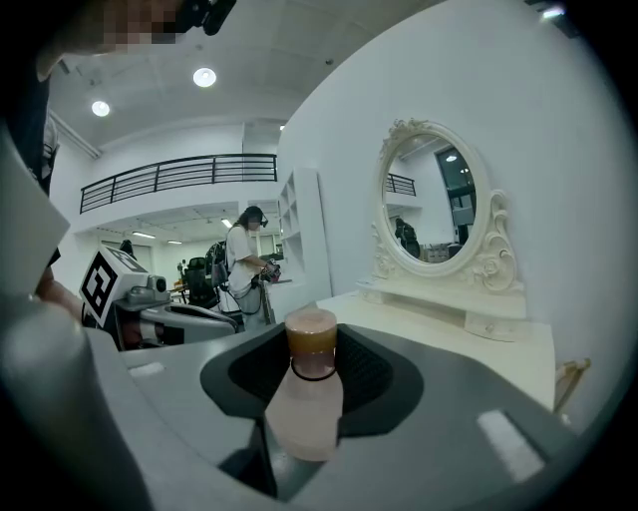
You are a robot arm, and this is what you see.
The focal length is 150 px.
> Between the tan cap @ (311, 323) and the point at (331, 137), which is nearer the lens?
The tan cap @ (311, 323), I think.
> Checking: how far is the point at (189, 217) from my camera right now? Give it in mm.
That's 3382 millimetres.
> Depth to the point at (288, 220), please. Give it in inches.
It's roughly 74.4 inches from the lens.
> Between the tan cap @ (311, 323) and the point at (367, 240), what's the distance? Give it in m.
It's about 0.909 metres.
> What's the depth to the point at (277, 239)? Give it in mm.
The camera is 4482 millimetres from the point at (277, 239).
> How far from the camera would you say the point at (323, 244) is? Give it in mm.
It's roughly 1447 millimetres from the lens.
